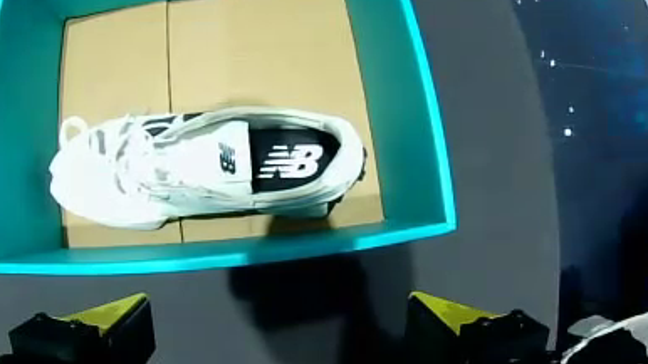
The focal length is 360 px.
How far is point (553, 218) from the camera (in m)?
0.38
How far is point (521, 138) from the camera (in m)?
0.39
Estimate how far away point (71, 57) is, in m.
0.36
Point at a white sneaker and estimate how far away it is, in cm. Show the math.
Pixel: (207, 165)
Endpoints: (203, 112), (210, 216)
Size in pixels = √((210 − 203)² + (216 − 112)²) = 104 px
True size ≈ 8.0 cm
Distance from the camera = focal length × true size / size in pixels = 360 × 8.0 / 104 = 27.7 cm
